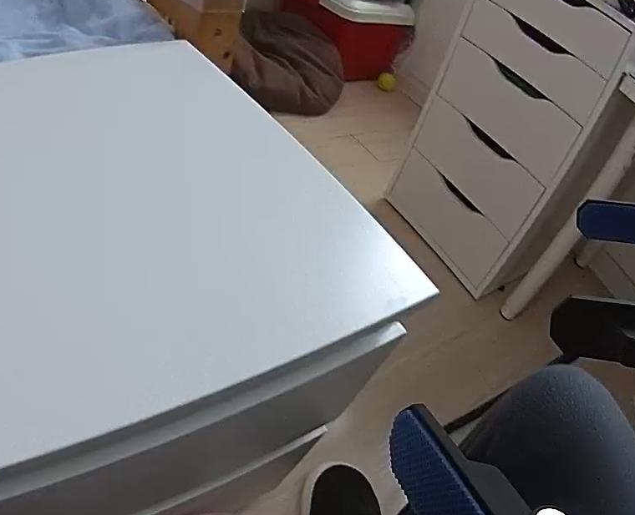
In this picture, how far from the camera is the point at column 511, row 63? Answer: 0.915 m.
How far away does the point at column 231, row 56 sit from the point where this was shot? Answer: 0.599 m.
How far off is the point at column 317, row 2 from whoever took this picture? Answer: 1.548 m.
Report the depth value at the point at column 29, row 260. Answer: 0.263 m.
